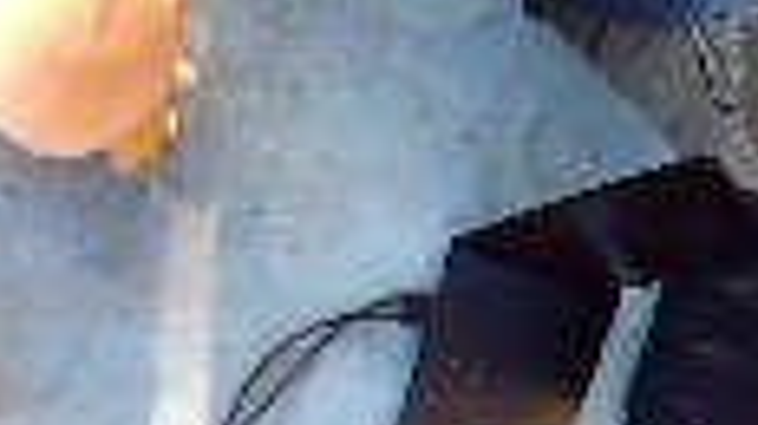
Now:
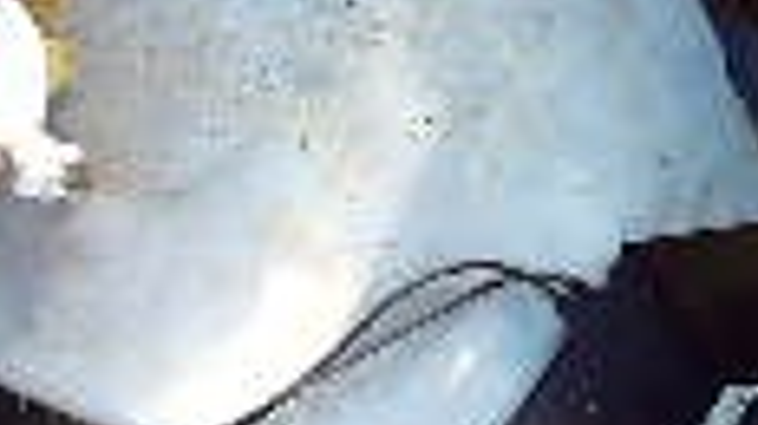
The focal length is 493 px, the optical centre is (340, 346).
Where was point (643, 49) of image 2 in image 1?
[415, 52]
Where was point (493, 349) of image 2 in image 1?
[356, 376]
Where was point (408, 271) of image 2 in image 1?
[253, 358]
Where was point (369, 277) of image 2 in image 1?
[223, 377]
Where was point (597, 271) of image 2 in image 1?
[433, 269]
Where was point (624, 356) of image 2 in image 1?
[488, 326]
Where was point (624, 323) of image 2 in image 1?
[476, 302]
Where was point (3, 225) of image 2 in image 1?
out of view
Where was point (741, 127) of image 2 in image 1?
[560, 55]
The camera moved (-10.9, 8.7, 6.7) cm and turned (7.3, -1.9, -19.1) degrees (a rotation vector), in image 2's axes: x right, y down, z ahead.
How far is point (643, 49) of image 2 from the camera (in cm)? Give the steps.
In image 1: (415, 52)
Lens distortion: too large to triangulate
Depth by eye ≈ 33.2 cm
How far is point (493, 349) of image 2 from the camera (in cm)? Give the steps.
In image 1: (356, 376)
Lens distortion: small
With the camera's turn undone = (356, 376) rotated by (-7.3, 1.9, 19.1) degrees = (351, 445)
Shift in x = 351 - 493 = -142 px
Pixels from centre = 351 - 340 = 11 px
Depth = (focal length × move right - pixels from centre × move ahead) / shift = (493 × (-10.9) - 11 × 6.7) / (-142) = (-5373.7 - 73.7) / (-142) = -5447.4 / (-142) = 38.4 cm
